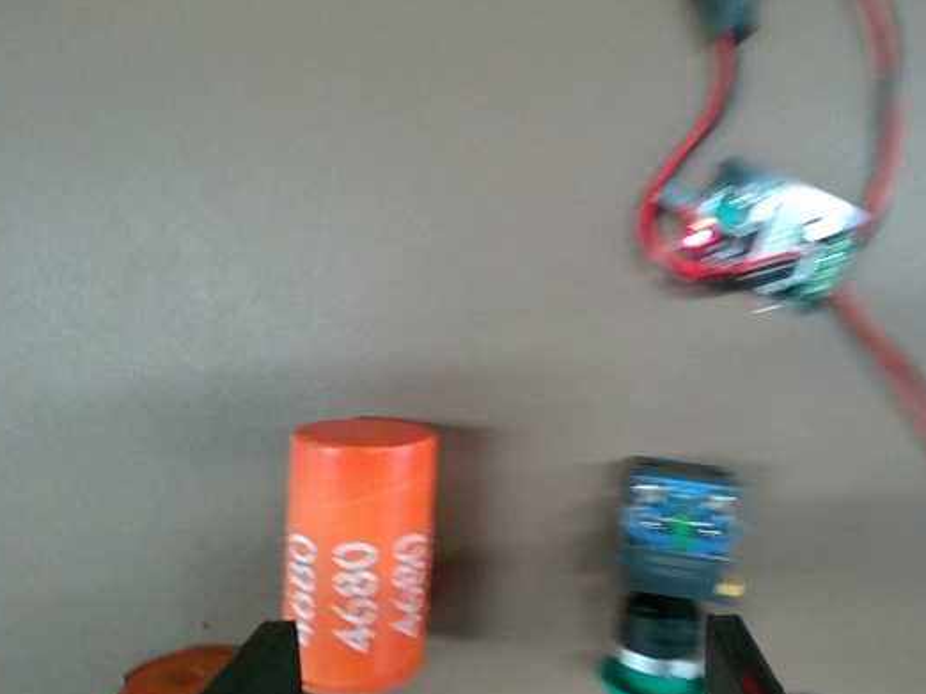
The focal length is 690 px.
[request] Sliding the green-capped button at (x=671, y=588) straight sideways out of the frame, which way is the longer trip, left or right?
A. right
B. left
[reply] B
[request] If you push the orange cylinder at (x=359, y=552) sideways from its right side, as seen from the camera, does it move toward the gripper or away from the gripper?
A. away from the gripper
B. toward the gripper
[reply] A
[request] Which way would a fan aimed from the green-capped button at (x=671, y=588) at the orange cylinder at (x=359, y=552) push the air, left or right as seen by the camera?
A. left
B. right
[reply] A
